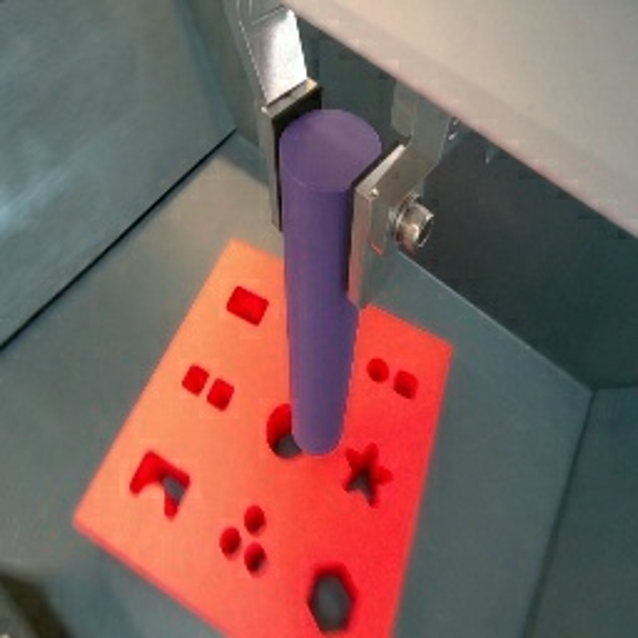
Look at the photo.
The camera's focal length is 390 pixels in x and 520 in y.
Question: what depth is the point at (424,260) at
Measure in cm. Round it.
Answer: 44

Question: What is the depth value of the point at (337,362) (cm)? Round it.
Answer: 18

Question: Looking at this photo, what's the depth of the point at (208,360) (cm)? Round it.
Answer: 34

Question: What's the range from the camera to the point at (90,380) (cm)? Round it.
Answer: 38

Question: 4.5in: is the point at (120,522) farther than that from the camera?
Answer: Yep.

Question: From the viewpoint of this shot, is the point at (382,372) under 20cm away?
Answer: Nope.

